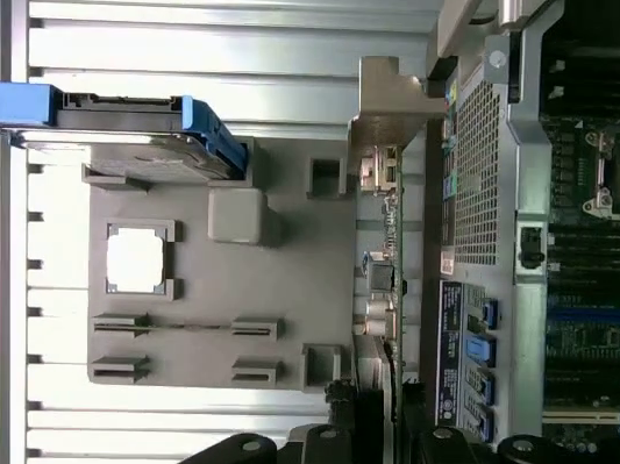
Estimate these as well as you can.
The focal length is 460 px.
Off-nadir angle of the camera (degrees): 6
